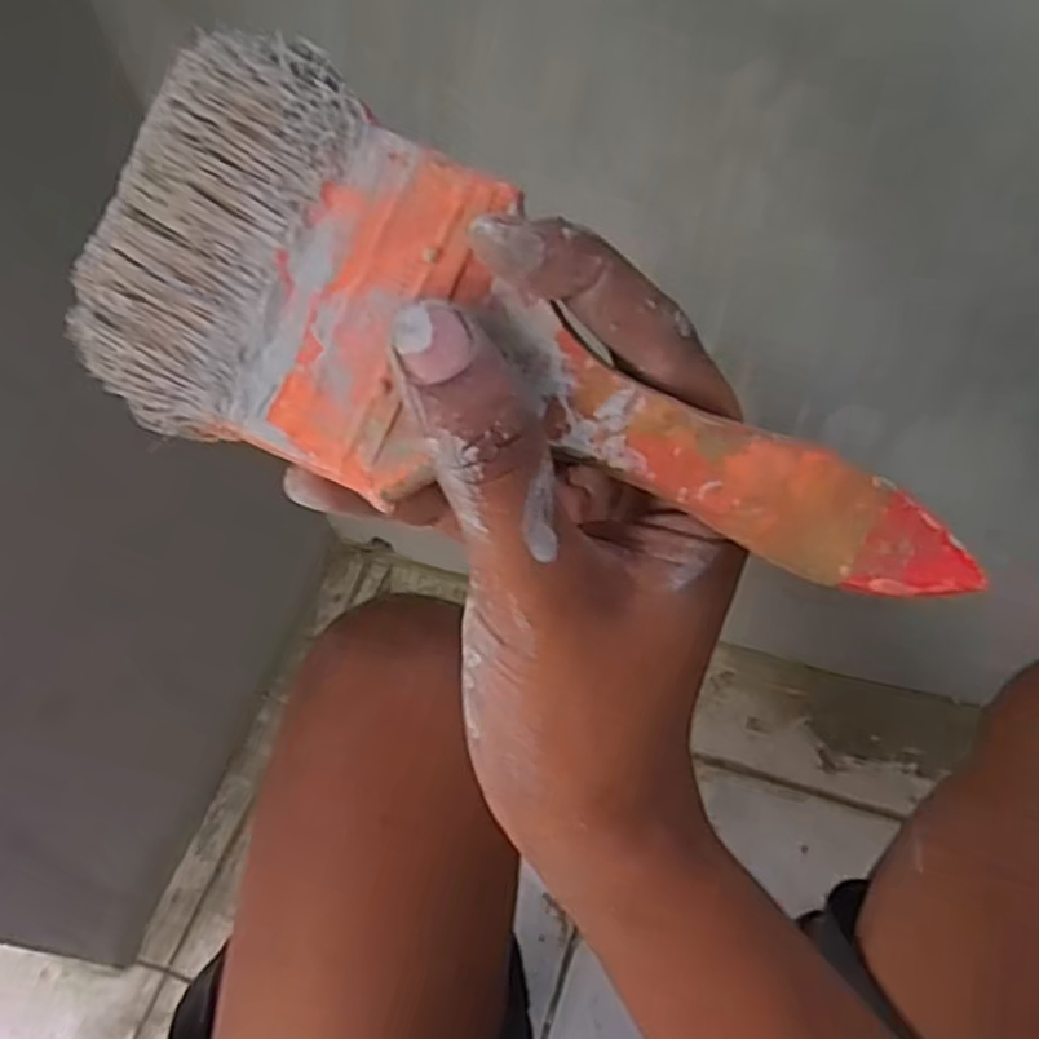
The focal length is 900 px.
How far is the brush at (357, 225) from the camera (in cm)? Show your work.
Edge pixels: (194, 35), (977, 593)
Physical size across the line of sight ≈ 19.6 cm
Size in pixels = √((977 - 194)² + (593 - 35)²) = 961 px
Depth = focal length × physical size / size in pixels = 900 × 19.6 / 961 = 18.4 cm
